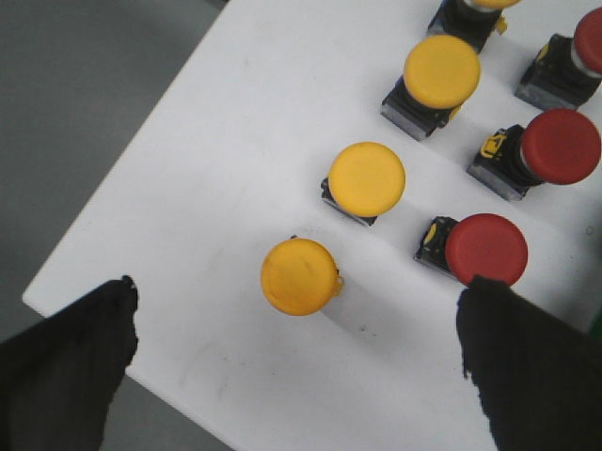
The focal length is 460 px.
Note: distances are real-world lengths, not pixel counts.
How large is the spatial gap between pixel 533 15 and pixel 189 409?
0.339 metres

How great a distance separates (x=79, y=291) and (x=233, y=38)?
0.196 m

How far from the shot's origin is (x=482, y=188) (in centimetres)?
29.7

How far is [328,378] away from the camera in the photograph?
0.289 metres

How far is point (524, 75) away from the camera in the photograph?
293mm

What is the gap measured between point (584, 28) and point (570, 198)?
0.354ft

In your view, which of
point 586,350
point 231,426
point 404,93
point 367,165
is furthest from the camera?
point 231,426

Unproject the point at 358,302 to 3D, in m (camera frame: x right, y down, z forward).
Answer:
(0.036, 0.062, 0.293)

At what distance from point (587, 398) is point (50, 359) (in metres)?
0.079

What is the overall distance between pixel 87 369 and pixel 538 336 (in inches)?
3.03

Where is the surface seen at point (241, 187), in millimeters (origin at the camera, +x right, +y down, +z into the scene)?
(-40, -11, 305)

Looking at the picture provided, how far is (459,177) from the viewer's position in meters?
0.299

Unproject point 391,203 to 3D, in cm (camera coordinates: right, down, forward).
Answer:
(4.4, -0.1, 22.6)

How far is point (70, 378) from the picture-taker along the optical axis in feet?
0.244

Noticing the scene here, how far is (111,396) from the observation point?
90mm

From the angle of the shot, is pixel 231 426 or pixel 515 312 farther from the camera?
pixel 231 426

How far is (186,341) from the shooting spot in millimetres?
296

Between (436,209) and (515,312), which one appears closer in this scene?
(515,312)

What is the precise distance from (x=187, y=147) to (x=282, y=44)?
95 millimetres

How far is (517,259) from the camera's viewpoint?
221 mm

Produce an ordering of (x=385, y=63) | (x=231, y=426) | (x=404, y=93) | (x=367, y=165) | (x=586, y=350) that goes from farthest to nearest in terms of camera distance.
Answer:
(x=385, y=63) > (x=231, y=426) > (x=404, y=93) > (x=367, y=165) > (x=586, y=350)

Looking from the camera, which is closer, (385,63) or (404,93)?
(404,93)

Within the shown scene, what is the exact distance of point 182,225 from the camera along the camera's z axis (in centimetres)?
30.3
